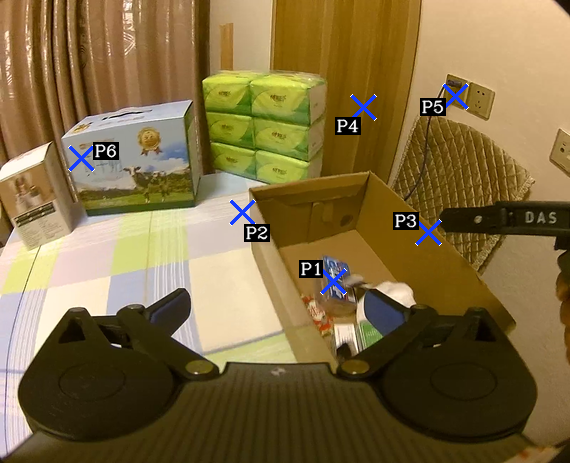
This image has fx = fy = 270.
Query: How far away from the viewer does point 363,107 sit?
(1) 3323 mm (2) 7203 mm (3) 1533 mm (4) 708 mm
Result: (4)
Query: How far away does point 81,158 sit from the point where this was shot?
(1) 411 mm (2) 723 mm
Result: (1)
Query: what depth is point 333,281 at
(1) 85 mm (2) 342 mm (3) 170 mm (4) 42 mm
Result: (2)
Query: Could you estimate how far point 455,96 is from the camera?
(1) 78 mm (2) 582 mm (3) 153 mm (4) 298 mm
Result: (2)
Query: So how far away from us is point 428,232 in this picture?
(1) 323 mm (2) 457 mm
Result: (1)
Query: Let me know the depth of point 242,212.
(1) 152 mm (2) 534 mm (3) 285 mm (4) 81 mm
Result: (2)
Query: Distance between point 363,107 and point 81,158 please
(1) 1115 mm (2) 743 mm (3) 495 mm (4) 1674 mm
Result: (2)
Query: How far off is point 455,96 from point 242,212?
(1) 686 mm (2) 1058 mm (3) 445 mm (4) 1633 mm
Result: (1)
